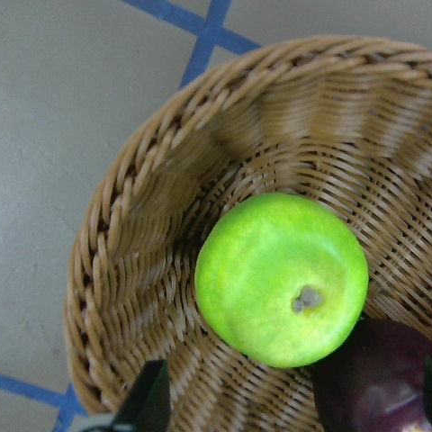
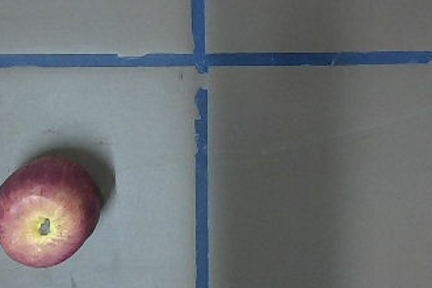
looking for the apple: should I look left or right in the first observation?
Right
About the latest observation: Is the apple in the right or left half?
Left
